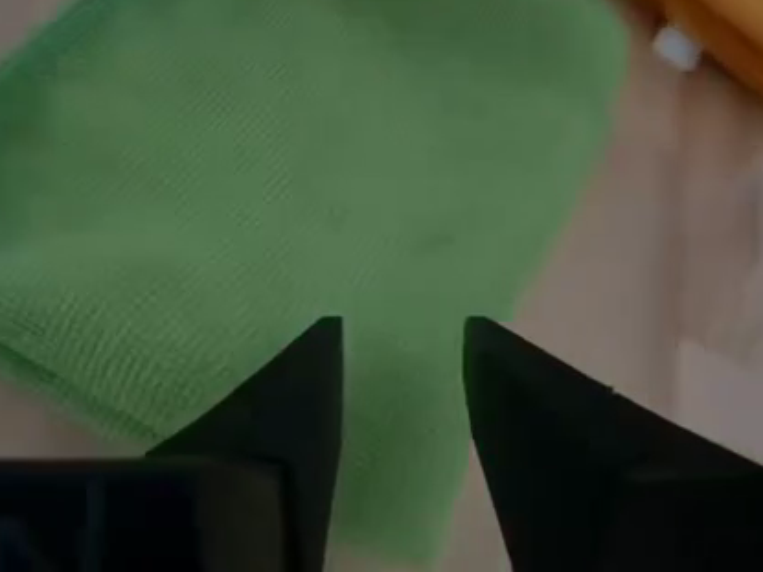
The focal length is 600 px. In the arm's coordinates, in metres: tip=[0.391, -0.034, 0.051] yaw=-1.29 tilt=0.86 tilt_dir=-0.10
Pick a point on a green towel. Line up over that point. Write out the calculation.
Green towel: at (267, 149)
Spot straight below the gripper: (318, 397)
Error right in the image ≈ -0.019 m
Error up in the image ≈ 0.066 m
Image right, in the arm's axes = (cos(yaw), sin(yaw)) = (cos(-1.29), sin(-1.29)) = (0.277, -0.961)
Image up, in the arm's axes = (-sin(yaw), cos(yaw)) = (0.961, 0.277)
Move = error right * image right + error up * image up = -0.019 * (0.277, -0.961) + 0.066 * (0.961, 0.277) = (0.058, 0.037) m
Goal = tip + move = (0.391, -0.034) + (0.058, 0.037) = (0.449, 0.003) m
Distance to move = sqrt(0.058^2 + 0.037^2) = 0.069 m
Lined up before the move (within 0.02 m)? 0.069 >= 0.02, so no
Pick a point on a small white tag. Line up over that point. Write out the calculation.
Small white tag: at (675, 48)
Spot straight below the gripper: (318, 397)
Error right in the image ≈ 0.159 m
Error up in the image ≈ 0.163 m
Image right, in the arm's axes = (cos(yaw), sin(yaw)) = (cos(-1.29), sin(-1.29)) = (0.277, -0.961)
Image up, in the arm's axes = (-sin(yaw), cos(yaw)) = (0.961, 0.277)
Move = error right * image right + error up * image up = 0.159 * (0.277, -0.961) + 0.163 * (0.961, 0.277) = (0.201, -0.108) m
Goal = tip + move = (0.391, -0.034) + (0.201, -0.108) = (0.592, -0.142) m
Distance to move = sqrt(0.201^2 + (-0.108)^2) = 0.228 m
Lined up before the move (within 0.02 m)? 0.228 >= 0.02, so no
